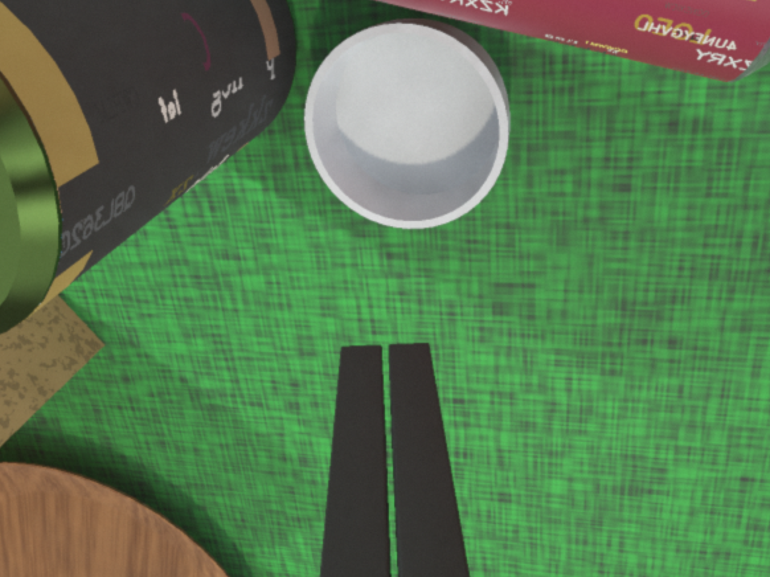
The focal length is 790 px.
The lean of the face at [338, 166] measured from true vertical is 5 deg.
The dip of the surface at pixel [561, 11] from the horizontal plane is 48 deg.
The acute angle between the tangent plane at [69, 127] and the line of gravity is 0 deg.
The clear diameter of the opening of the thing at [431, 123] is 5.0 cm.
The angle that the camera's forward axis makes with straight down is 31 deg.
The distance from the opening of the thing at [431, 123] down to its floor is 1.6 cm.
